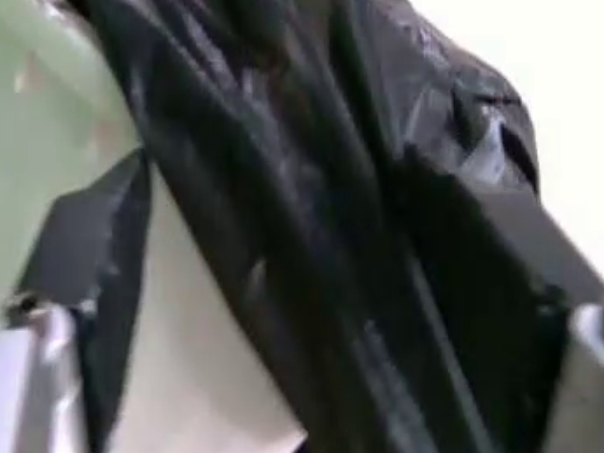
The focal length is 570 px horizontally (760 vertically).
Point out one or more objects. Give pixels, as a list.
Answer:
- garbage bag (294, 195)

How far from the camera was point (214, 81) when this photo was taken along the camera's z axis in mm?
119

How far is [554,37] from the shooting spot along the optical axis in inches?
21.38

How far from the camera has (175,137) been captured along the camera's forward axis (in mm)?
118

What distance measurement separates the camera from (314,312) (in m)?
0.12

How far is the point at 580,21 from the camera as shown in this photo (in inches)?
21.40

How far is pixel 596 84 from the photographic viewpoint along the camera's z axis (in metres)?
0.53
